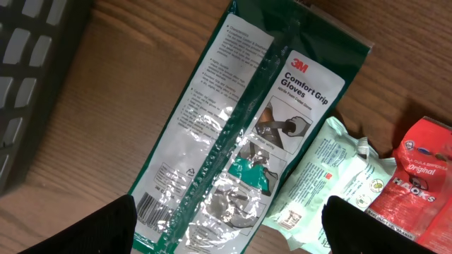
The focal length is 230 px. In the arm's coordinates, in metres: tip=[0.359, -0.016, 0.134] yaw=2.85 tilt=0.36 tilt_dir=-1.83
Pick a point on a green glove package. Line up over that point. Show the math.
Green glove package: pixel (281, 60)
Going straight down, the gripper lands at: (228, 149)
Offset right in the image ~ 0.049 m
Offset up in the image ~ 0.084 m
Image right, in the arm's axes = (cos(yaw), sin(yaw)) = (cos(2.85), sin(2.85)) = (-0.958, 0.287)
Image up, in the arm's axes = (-sin(yaw), cos(yaw)) = (-0.287, -0.958)
Move = offset right * image right + offset up * image up = 0.049 * (-0.958, 0.287) + 0.084 * (-0.287, -0.958) = (-0.071, -0.066) m
Target = tip + move = (0.359, -0.016) + (-0.071, -0.066) = (0.288, -0.082) m
Distance to move = sqrt((-0.071)**2 + (-0.066)**2) = 0.097 m
Lined up before the move (within 0.02 m)? 0.097 >= 0.02, so no
